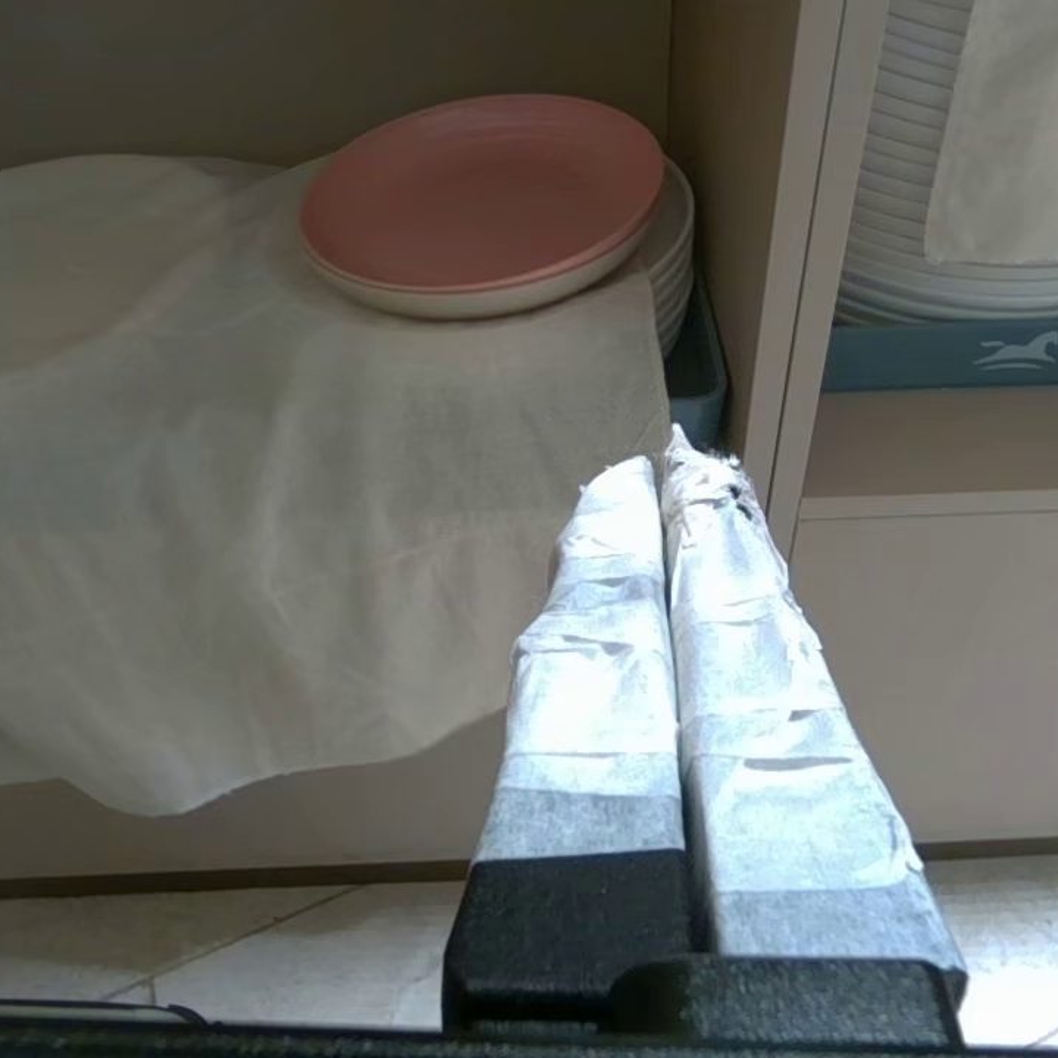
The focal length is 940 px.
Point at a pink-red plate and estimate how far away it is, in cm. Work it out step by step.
Location: (482, 196)
Edge pixels: (301, 218), (663, 170)
Size in pixels = √((663 - 301)² + (218 - 170)²) = 365 px
Real size ≈ 19.1 cm
Depth = focal length · real size / size in pixels = 940 · 19.1 / 365 = 49.2 cm
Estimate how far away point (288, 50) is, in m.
0.625
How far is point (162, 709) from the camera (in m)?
0.517
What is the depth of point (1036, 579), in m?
0.504
